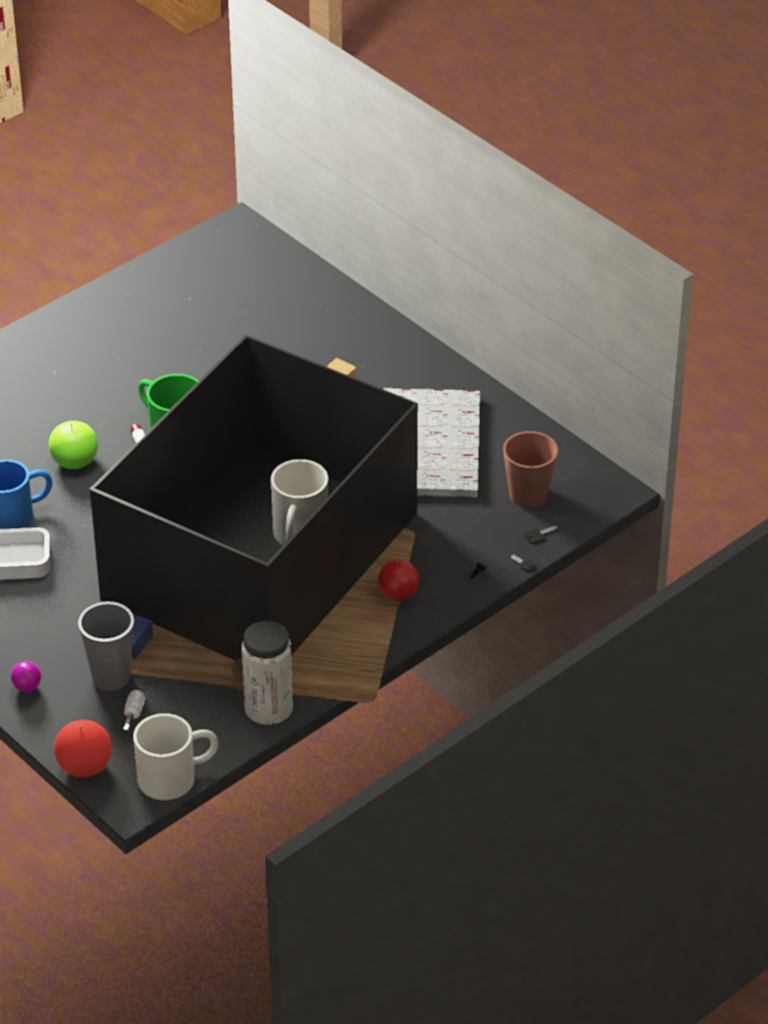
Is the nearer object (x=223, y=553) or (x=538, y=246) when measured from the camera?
(x=223, y=553)

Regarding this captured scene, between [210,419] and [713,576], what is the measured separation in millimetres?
840

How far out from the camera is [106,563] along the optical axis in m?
4.26

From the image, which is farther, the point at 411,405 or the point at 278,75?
the point at 278,75

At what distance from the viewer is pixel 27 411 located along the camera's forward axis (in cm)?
463.0

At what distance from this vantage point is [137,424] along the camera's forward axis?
458.1cm

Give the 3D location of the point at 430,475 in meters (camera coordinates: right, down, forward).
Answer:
(0.071, -0.055, 4.497)

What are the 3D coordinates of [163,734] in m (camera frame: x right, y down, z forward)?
(-0.302, 0.305, 4.060)

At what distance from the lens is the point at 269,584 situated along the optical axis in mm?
4083

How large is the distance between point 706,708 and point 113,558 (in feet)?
2.86

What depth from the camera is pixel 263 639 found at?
13.309 feet

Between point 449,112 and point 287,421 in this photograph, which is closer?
point 287,421

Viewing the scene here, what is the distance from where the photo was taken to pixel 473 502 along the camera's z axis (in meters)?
4.47

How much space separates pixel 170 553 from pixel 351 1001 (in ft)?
2.24

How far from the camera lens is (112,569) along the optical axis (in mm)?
4259

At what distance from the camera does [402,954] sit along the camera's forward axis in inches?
156.16

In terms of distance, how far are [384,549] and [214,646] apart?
32.1 cm
